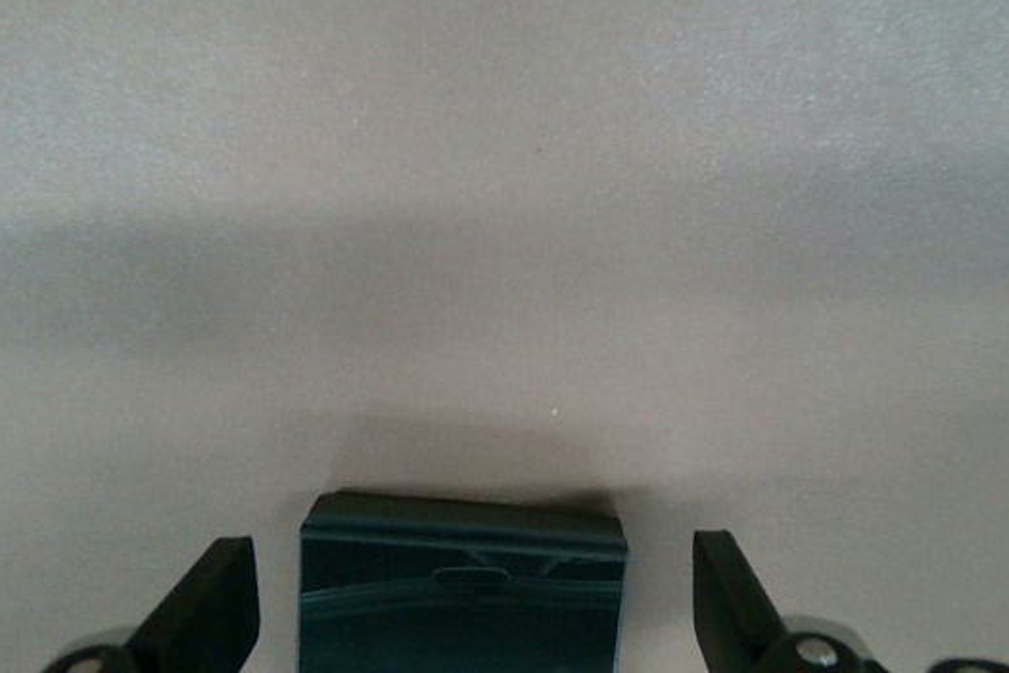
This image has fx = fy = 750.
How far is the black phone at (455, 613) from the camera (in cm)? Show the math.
Real size ≈ 6.9 cm
Endpoints: (300, 613), (620, 613)
Apparent size = 620 − 300 = 320 px
Distance = focal length × real size / apparent size = 750 × 6.9 / 320 = 16.2 cm
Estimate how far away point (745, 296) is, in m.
0.17
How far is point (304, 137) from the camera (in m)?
0.16
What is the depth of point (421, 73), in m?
0.16
